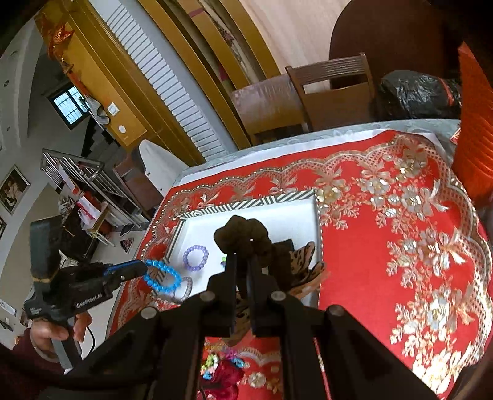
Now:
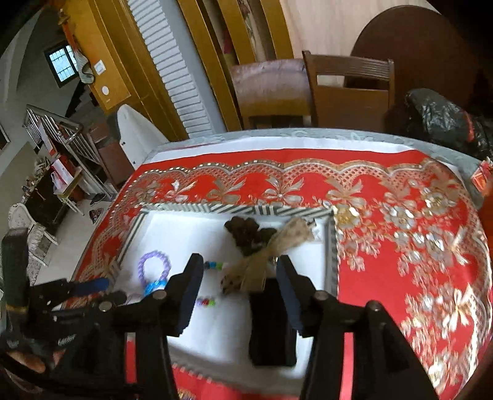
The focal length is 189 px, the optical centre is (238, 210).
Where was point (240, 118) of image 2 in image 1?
[247, 136]
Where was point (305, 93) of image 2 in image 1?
[296, 103]
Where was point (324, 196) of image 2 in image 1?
[313, 183]
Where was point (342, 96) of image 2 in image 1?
[328, 98]
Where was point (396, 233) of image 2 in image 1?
[372, 198]
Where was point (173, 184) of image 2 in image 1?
[202, 197]
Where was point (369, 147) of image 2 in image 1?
[348, 139]
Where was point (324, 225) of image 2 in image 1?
[313, 202]
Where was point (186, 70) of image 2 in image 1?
[191, 102]
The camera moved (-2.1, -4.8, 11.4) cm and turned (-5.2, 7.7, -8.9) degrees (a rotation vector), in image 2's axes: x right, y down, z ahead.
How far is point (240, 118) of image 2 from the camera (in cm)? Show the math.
Same point in image 1: (247, 136)
Lens distortion: too large to triangulate
Depth: about 94.6 cm
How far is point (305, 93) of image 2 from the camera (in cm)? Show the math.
Same point in image 1: (296, 103)
Lens distortion: too large to triangulate
Depth: about 65.4 cm
